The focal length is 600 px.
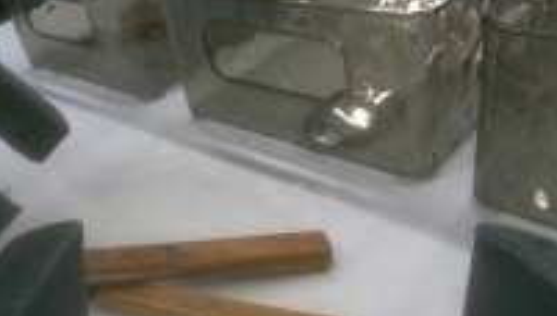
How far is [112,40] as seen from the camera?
36.5 cm

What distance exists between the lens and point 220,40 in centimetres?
30.1

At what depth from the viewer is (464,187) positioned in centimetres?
26.8

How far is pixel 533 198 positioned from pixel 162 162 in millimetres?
178

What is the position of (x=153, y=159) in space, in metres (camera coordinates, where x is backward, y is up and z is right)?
(-0.322, -0.001, -0.068)

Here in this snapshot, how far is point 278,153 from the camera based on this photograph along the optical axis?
30.8cm

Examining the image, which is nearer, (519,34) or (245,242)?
(519,34)

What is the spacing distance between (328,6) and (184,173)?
11.0cm

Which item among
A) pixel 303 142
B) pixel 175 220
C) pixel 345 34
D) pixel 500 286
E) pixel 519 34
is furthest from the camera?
pixel 303 142

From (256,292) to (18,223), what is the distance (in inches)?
5.45

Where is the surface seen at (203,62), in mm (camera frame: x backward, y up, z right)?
(-317, 49, -40)

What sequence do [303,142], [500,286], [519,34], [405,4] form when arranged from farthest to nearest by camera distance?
[405,4], [303,142], [519,34], [500,286]

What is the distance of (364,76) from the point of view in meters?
0.259

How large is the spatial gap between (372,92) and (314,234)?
67 millimetres

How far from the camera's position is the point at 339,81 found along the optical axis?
0.273m

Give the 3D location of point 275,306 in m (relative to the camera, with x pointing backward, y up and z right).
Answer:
(-0.223, -0.056, -0.001)

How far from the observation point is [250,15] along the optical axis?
0.279 metres

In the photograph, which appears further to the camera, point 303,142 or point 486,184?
point 303,142

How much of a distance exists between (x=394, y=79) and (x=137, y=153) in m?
0.149

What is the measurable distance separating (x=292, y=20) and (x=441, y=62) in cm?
6.4

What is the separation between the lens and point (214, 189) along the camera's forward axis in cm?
29.0

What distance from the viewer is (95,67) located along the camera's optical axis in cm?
39.4
